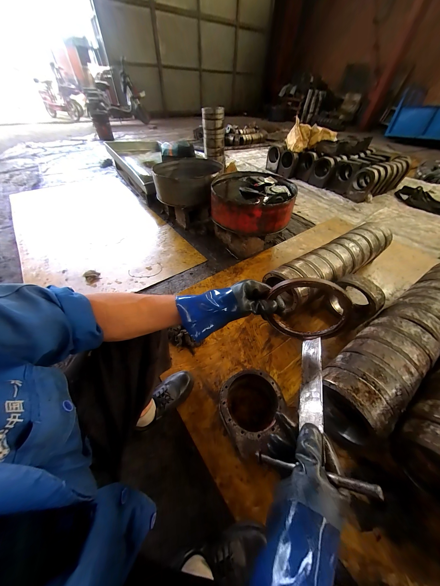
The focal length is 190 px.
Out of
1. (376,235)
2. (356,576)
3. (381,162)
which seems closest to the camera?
(356,576)

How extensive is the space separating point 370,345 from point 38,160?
9.451 ft

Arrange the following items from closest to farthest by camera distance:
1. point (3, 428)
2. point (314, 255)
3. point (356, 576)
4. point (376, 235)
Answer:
point (3, 428) < point (356, 576) < point (314, 255) < point (376, 235)

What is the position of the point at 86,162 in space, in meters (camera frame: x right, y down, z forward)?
(-1.294, -1.266, 1.839)

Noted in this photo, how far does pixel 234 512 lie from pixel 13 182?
2.566 meters

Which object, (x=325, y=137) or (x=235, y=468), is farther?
(x=325, y=137)

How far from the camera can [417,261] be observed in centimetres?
131.7

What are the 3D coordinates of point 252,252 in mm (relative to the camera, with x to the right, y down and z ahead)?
(225, -281, 1315)

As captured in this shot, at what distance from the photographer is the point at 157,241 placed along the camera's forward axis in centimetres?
139.0

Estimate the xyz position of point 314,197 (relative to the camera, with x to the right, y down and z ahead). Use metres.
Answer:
(1.001, -1.004, 2.001)

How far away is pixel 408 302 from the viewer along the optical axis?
81.7cm

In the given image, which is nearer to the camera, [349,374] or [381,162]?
[349,374]

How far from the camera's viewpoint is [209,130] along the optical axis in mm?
1514

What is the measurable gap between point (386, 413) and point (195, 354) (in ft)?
2.188

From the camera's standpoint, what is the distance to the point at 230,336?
3.031ft

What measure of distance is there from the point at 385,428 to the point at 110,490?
68.1 centimetres

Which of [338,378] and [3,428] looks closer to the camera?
[3,428]

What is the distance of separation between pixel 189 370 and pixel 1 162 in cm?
244.9

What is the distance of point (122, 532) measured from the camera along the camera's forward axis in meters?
0.315

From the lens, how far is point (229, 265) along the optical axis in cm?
127.2

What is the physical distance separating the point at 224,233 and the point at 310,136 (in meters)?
1.703

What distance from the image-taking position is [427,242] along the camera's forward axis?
1.466 m

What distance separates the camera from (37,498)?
171 mm
